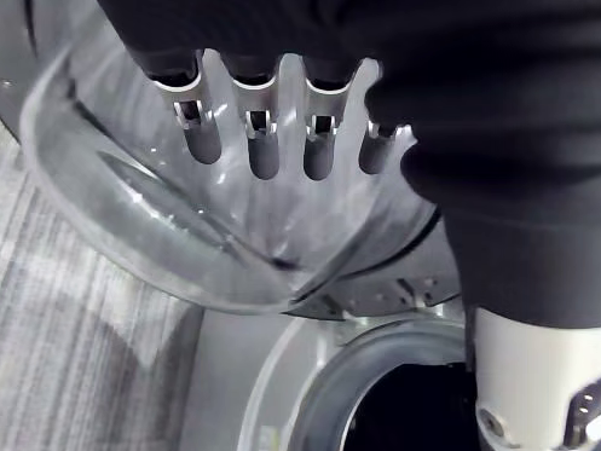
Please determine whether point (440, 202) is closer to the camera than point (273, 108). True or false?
True

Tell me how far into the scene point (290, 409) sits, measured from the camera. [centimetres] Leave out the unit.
43.9

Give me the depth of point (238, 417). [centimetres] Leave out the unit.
50.1

